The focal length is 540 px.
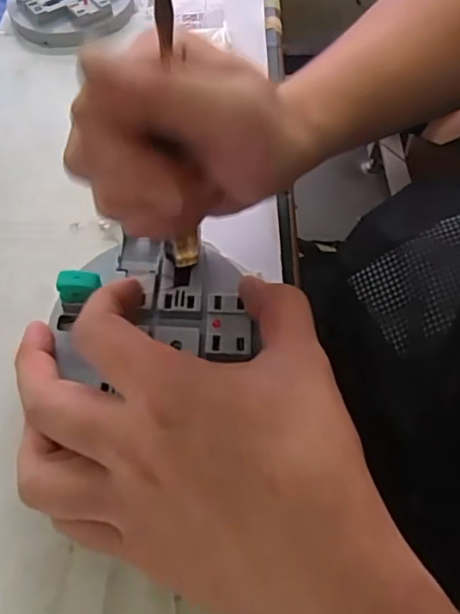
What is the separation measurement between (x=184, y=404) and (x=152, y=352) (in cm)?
2.5

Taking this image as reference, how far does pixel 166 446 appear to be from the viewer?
0.667 feet

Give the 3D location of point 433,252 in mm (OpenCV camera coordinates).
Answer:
(142, -45, 401)

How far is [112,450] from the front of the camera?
0.704ft

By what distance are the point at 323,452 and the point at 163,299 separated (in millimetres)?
104

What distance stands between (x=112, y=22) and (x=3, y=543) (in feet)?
1.116

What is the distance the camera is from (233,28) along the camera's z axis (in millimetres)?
383

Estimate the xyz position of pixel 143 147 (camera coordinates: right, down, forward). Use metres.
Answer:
(-0.029, -0.055, 0.175)

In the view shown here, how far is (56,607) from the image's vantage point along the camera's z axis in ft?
0.790

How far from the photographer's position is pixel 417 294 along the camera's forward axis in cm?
39.8

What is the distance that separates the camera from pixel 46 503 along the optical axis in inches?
8.83

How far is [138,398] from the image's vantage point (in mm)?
209

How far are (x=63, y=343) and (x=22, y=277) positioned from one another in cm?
5.4

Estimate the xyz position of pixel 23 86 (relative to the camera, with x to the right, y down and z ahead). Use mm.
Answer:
(-153, -163, 362)

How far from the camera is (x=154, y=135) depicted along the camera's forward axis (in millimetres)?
175

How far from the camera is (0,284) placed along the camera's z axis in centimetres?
29.4
